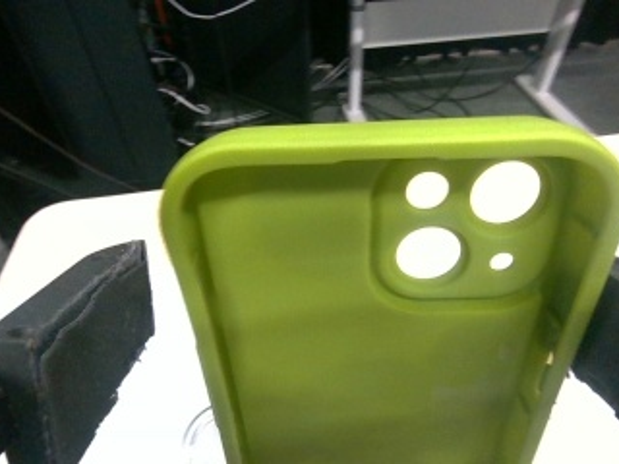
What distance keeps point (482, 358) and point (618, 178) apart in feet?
0.146

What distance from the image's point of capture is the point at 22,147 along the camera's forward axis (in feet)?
3.349

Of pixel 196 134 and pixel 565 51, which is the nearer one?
pixel 196 134

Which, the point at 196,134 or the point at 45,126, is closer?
the point at 45,126

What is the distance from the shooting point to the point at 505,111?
1565mm

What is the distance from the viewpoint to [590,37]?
1.903m

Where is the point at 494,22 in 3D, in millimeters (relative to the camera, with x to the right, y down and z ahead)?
(665, -756, 1498)

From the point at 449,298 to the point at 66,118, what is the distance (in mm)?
1166

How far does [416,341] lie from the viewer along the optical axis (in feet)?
0.321

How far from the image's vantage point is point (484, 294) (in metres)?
0.082

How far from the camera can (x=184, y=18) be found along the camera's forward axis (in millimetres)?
1276

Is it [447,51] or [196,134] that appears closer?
[196,134]

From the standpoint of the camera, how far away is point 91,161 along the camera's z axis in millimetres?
1112

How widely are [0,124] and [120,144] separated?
261 millimetres

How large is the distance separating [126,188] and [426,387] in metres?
1.236

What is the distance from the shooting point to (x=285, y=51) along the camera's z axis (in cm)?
126.9

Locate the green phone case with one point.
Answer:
[383,310]

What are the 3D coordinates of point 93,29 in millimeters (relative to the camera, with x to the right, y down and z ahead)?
(-479, -450, 921)
